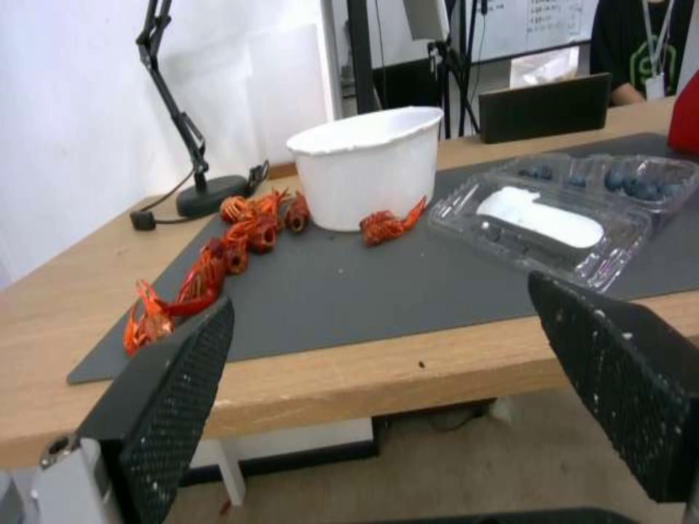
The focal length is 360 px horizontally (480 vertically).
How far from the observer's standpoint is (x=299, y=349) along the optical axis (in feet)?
0.966

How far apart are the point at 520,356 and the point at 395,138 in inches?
9.43

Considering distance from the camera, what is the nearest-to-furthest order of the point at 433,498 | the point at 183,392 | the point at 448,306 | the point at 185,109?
the point at 183,392 < the point at 448,306 < the point at 185,109 < the point at 433,498

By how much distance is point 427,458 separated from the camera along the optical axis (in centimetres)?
112.8

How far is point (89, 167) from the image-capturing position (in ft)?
2.819

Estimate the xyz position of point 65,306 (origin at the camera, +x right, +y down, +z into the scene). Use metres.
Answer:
(-0.360, 0.039, 0.452)

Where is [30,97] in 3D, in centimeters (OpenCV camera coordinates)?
(-71.6, -28.6, 80.2)

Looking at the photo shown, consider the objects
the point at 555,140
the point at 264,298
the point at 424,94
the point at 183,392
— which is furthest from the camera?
the point at 424,94

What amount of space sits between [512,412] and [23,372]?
1275 mm

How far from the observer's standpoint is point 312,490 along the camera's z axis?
3.622 ft

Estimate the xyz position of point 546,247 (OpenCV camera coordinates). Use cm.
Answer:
(18.7, -1.3, 32.9)

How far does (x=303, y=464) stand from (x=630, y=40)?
1.959 meters

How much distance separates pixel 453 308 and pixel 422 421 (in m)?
1.034

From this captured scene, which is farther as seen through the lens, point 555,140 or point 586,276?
point 555,140

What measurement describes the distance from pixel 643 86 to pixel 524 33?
2.969 ft

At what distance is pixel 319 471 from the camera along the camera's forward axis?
1150 mm

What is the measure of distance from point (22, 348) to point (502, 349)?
478 millimetres

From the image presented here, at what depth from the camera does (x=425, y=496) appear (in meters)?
1.034

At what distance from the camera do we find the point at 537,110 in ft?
2.267

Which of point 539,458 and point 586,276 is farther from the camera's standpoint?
point 539,458

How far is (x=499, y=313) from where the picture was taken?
0.921ft

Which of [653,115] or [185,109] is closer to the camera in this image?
[653,115]

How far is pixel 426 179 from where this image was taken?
1.536ft
